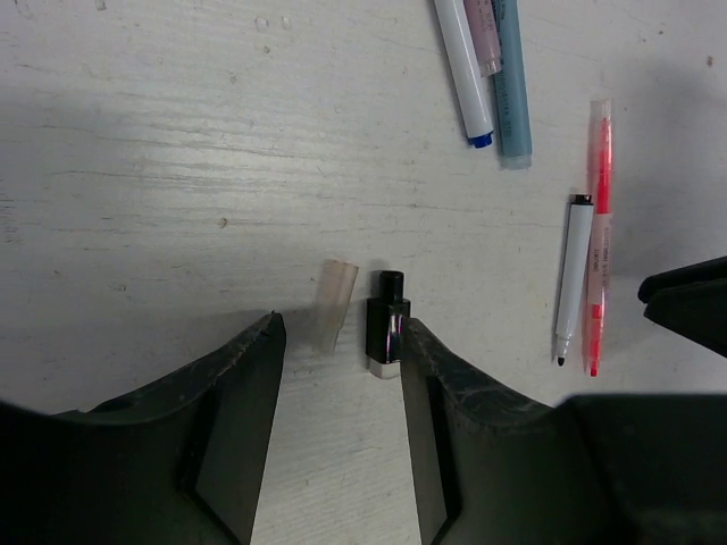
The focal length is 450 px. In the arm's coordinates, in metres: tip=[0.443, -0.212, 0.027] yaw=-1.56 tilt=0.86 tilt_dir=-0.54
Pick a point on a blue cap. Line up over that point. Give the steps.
Blue cap: at (483, 141)
Going straight down, the gripper lands at: (321, 318)
Gap right in the picture ≈ 0.066 m
Gap up in the picture ≈ 0.063 m
Picture right, in the arm's axes = (cos(yaw), sin(yaw)) = (cos(-1.56), sin(-1.56)) = (0.011, -1.000)
Picture up, in the arm's axes = (-sin(yaw), cos(yaw)) = (1.000, 0.011)
Move = gap right × picture right + gap up × picture up = 0.066 × (0.011, -1.000) + 0.063 × (1.000, 0.011) = (0.064, -0.065) m
Goal = tip + move = (0.443, -0.212) + (0.064, -0.065) = (0.507, -0.277) m
Length of the move = √(0.064² + (-0.065)²) = 0.091 m
Lined up already (within 0.02 m)? 0.091 ≥ 0.02, so no
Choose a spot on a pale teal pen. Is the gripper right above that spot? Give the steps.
Pale teal pen: at (511, 95)
Going straight down, the gripper lands at: (321, 318)
Gap right in the picture ≈ 0.078 m
Gap up in the picture ≈ 0.081 m
Picture right, in the arm's axes = (cos(yaw), sin(yaw)) = (cos(-1.56), sin(-1.56)) = (0.011, -1.000)
Picture up, in the arm's axes = (-sin(yaw), cos(yaw)) = (1.000, 0.011)
Move = gap right × picture right + gap up × picture up = 0.078 × (0.011, -1.000) + 0.081 × (1.000, 0.011) = (0.082, -0.077) m
Goal = tip + move = (0.443, -0.212) + (0.082, -0.077) = (0.525, -0.289) m
Length of the move = √(0.082² + (-0.077)²) = 0.112 m
Lined up (within 0.02 m)? 0.112 ≥ 0.02, so no
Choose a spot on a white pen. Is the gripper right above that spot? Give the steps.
White pen: at (582, 207)
Going straight down, the gripper lands at: (321, 318)
Gap right in the picture ≈ 0.132 m
Gap up in the picture ≈ 0.038 m
Picture right, in the arm's axes = (cos(yaw), sin(yaw)) = (cos(-1.56), sin(-1.56)) = (0.011, -1.000)
Picture up, in the arm's axes = (-sin(yaw), cos(yaw)) = (1.000, 0.011)
Move = gap right × picture right + gap up × picture up = 0.132 × (0.011, -1.000) + 0.038 × (1.000, 0.011) = (0.039, -0.132) m
Goal = tip + move = (0.443, -0.212) + (0.039, -0.132) = (0.482, -0.344) m
Length of the move = √(0.039² + (-0.132)²) = 0.138 m
Lined up (within 0.02 m)? 0.138 ≥ 0.02, so no
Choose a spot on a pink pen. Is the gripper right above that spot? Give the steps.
Pink pen: at (602, 165)
Going straight down, the gripper lands at: (321, 318)
Gap right in the picture ≈ 0.154 m
Gap up in the picture ≈ 0.058 m
Picture right, in the arm's axes = (cos(yaw), sin(yaw)) = (cos(-1.56), sin(-1.56)) = (0.011, -1.000)
Picture up, in the arm's axes = (-sin(yaw), cos(yaw)) = (1.000, 0.011)
Move = gap right × picture right + gap up × picture up = 0.154 × (0.011, -1.000) + 0.058 × (1.000, 0.011) = (0.060, -0.153) m
Goal = tip + move = (0.443, -0.212) + (0.060, -0.153) = (0.503, -0.365) m
Length of the move = √(0.060² + (-0.153)²) = 0.164 m
Lined up (within 0.02 m)? 0.164 ≥ 0.02, so no
